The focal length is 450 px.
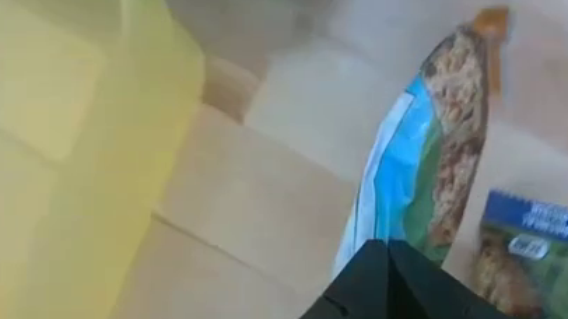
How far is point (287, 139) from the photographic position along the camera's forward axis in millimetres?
163

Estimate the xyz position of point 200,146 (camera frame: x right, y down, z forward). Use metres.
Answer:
(-0.029, -0.005, 0.169)

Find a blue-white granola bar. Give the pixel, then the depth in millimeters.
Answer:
(431, 147), 121 millimeters

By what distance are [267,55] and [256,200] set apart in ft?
0.170

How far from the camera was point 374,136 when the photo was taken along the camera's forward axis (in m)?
0.157

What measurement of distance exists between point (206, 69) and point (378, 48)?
0.202 ft

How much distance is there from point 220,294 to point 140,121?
7.0 centimetres

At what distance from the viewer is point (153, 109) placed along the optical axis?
0.173 metres

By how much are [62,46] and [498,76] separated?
15.7cm

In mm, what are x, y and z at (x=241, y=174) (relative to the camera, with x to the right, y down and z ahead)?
(-15, 5, 167)

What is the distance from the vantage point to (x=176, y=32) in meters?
0.170

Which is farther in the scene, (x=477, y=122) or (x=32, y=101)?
(x=32, y=101)

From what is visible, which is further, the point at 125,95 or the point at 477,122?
the point at 125,95

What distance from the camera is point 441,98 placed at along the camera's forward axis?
0.408 ft

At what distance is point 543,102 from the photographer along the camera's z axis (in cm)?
14.5

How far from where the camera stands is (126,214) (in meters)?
0.176

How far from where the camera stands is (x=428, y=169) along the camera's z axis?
0.121 metres

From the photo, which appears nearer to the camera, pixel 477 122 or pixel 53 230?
pixel 477 122
